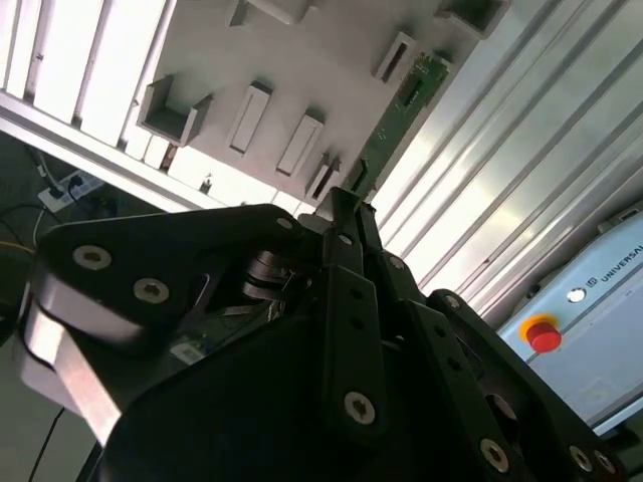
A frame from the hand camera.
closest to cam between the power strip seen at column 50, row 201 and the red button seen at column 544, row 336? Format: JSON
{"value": "red button"}
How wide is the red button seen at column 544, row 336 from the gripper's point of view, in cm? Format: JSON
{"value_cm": 2.7}
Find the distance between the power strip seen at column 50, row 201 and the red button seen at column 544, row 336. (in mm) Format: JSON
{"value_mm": 1429}
